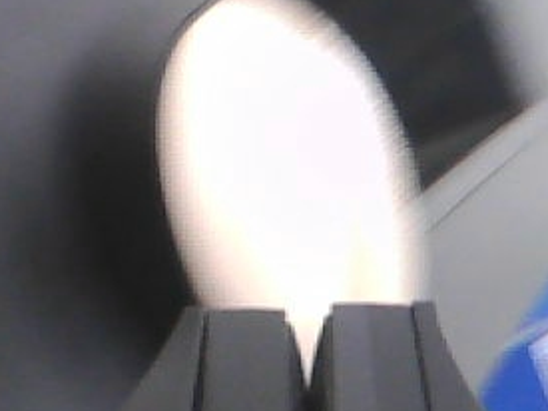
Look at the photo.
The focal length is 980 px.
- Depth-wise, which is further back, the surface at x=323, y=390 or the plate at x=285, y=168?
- the plate at x=285, y=168
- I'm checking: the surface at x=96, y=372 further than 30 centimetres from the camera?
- yep
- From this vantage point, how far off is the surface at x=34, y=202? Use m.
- 0.434 metres
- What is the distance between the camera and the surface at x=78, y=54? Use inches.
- 19.2 inches
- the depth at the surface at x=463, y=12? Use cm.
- 99.3 centimetres
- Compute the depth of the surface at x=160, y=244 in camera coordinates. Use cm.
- 48.8 centimetres
